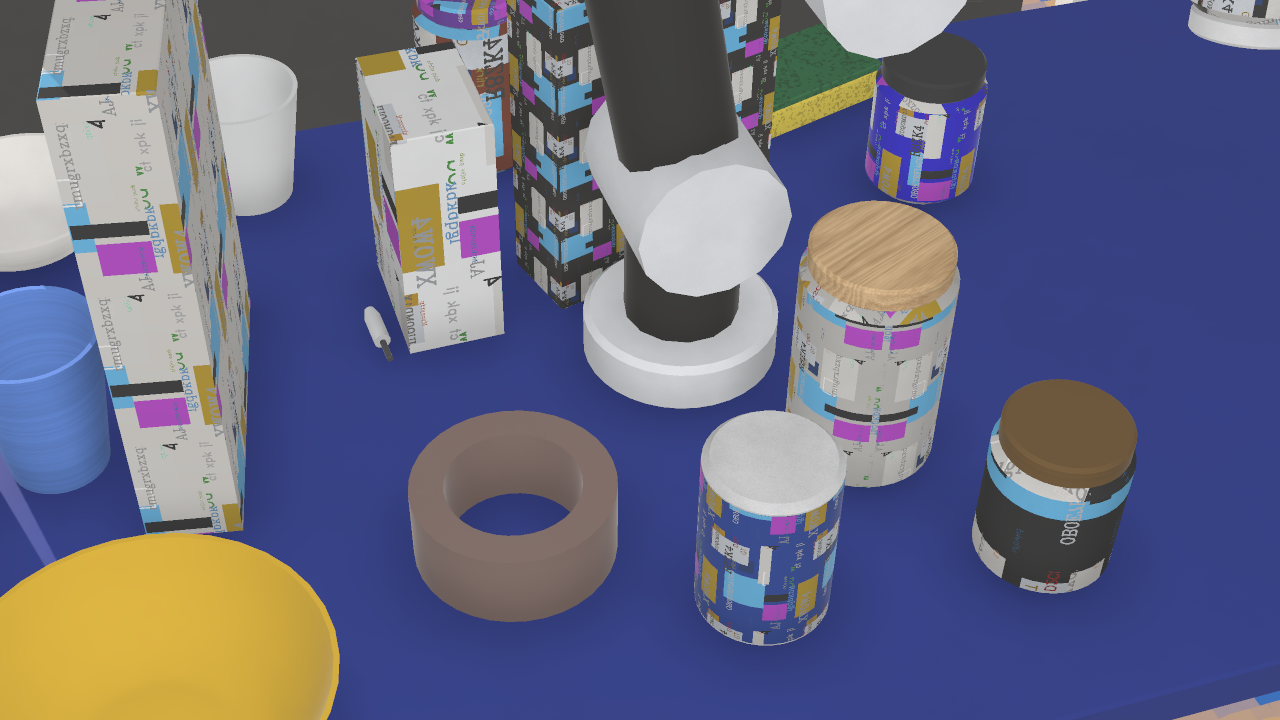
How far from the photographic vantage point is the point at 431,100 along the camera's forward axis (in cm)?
105.3

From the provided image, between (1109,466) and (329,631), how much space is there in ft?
1.328

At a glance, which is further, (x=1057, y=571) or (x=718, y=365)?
(x=718, y=365)

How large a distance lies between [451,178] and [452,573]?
23.7 centimetres

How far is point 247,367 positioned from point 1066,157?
59.5 cm

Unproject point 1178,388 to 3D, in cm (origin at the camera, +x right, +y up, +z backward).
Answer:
(33.3, -1.8, -111.8)

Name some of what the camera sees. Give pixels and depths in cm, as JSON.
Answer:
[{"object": "can", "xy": [767, 526], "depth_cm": 89.8}]

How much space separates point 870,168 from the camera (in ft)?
4.123

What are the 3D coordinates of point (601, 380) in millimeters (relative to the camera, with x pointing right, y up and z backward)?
(-24, -13, -1116)

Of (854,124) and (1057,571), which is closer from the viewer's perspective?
(1057,571)

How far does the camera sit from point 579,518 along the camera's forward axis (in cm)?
96.7

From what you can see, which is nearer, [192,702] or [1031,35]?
[192,702]

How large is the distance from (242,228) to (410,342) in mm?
177

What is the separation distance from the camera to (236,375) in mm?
1051

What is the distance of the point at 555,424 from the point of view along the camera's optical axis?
1019 millimetres

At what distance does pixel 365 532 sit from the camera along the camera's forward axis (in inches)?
40.22

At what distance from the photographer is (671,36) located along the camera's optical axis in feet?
3.080

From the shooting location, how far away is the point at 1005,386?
3.667 ft
